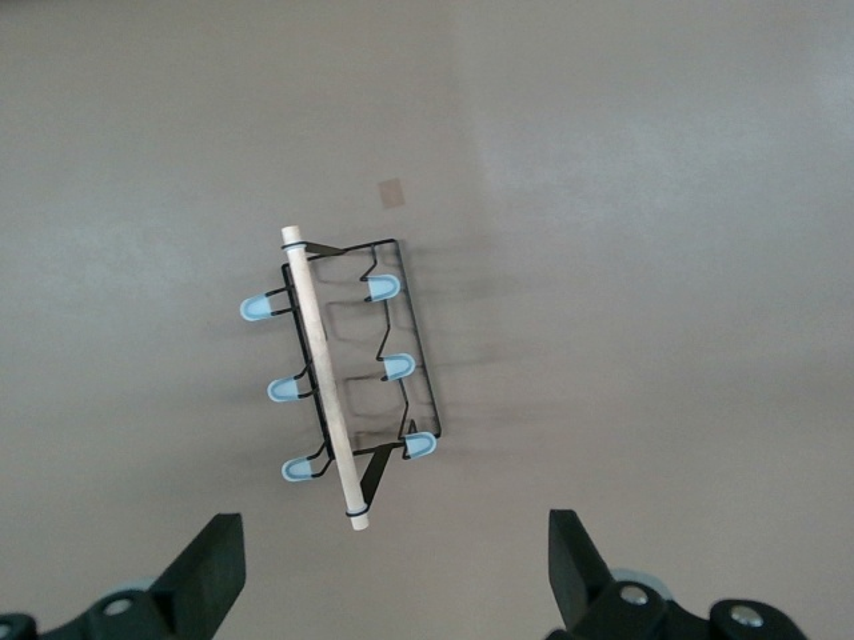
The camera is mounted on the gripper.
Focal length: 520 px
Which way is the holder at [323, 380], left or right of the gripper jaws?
left

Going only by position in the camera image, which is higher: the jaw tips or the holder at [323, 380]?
the holder at [323, 380]

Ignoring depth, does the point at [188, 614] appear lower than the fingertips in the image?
yes

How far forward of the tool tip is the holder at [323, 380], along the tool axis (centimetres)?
24.3 centimetres

